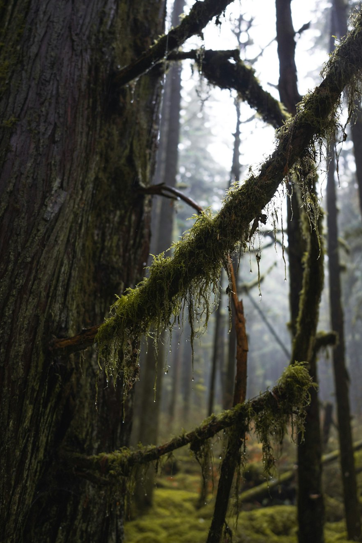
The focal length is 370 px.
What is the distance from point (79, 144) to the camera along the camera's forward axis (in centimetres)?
239

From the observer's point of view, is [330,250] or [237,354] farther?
[330,250]

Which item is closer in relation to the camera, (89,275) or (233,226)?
(233,226)

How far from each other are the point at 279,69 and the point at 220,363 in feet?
46.1

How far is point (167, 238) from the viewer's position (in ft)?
35.2

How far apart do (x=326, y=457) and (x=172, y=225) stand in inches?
312

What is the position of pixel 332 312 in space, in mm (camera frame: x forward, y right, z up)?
(8698, 3557, -974)

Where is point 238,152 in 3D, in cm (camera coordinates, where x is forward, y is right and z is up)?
(1141, 177, 363)

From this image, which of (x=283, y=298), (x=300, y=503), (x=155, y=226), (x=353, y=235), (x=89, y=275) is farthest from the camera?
(x=283, y=298)

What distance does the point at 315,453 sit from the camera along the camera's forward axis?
433 cm

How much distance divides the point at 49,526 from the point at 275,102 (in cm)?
331

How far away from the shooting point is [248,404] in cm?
185

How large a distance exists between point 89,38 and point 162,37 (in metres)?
0.51

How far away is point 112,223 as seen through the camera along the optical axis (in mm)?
2641

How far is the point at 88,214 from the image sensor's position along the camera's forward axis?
7.80ft

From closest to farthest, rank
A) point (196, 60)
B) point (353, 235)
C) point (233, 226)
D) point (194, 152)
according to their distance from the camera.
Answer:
point (233, 226)
point (196, 60)
point (353, 235)
point (194, 152)

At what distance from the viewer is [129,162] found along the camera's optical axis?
2.83m

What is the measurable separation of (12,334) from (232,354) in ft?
29.2

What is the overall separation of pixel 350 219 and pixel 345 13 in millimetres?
20470

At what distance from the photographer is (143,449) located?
1992 millimetres

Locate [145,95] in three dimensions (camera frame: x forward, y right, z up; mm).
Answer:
(3168, -301, 1485)

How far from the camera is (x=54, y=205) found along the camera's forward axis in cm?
214

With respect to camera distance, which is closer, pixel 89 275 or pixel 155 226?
pixel 89 275
